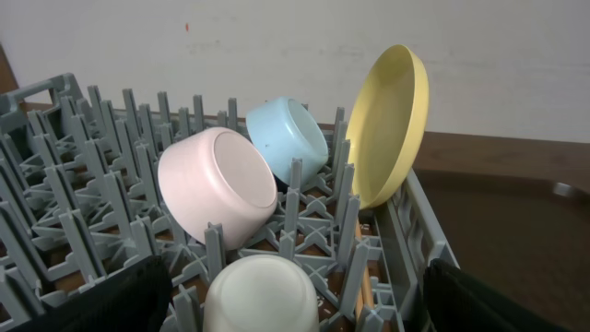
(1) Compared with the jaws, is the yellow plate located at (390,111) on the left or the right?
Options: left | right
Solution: right
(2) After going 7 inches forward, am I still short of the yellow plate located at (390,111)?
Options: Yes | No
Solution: Yes
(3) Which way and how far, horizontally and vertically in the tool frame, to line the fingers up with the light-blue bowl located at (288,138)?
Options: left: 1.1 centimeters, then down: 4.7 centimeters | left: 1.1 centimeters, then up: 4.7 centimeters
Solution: left: 1.1 centimeters, then down: 4.7 centimeters
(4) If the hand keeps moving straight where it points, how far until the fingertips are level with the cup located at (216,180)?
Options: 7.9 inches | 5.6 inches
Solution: 5.6 inches
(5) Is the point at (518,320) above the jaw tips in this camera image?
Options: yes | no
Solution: no
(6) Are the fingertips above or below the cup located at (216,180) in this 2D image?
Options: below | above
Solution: below
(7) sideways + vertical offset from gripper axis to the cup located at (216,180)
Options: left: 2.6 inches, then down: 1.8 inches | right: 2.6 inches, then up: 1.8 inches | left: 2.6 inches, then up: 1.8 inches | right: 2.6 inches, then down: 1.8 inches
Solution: left: 2.6 inches, then down: 1.8 inches
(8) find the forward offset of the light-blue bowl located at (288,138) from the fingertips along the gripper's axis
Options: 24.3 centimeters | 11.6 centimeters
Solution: 24.3 centimeters
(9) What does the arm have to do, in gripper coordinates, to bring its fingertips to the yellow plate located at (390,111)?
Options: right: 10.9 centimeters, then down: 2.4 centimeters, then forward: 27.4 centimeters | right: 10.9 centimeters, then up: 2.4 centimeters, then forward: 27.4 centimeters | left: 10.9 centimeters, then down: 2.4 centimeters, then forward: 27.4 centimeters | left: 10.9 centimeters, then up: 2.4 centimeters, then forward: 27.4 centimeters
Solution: right: 10.9 centimeters, then down: 2.4 centimeters, then forward: 27.4 centimeters
